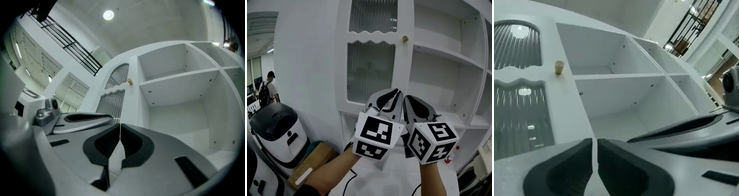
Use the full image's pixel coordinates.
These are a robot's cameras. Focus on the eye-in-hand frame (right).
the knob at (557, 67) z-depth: 20 cm
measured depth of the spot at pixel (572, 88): 21 cm
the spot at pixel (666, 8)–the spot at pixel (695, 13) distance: 115 cm
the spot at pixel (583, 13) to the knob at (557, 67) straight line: 417 cm
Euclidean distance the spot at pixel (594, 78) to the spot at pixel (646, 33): 536 cm
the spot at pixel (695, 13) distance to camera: 345 cm
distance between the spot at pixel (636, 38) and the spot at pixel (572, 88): 57 cm
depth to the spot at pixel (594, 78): 28 cm
